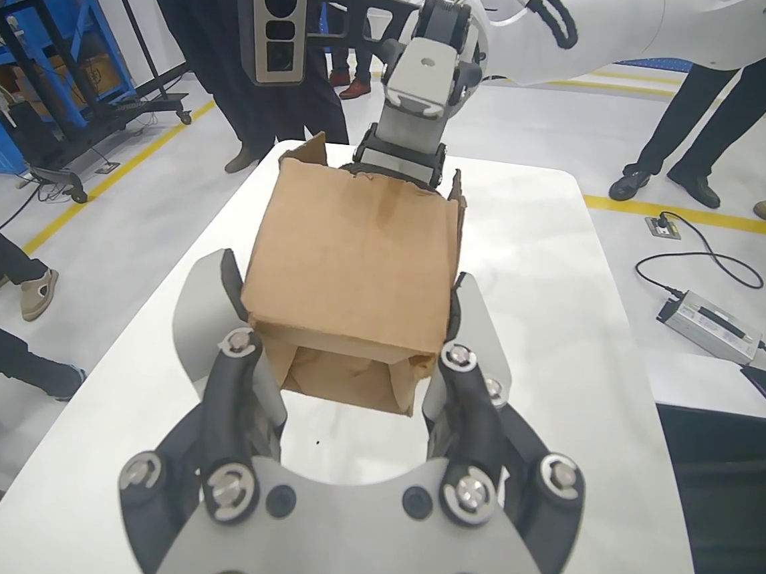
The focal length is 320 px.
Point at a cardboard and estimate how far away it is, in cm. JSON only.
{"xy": [352, 270], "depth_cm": 11.4}
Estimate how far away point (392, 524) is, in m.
0.06
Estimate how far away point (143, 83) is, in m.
2.68
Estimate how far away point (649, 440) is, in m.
0.29
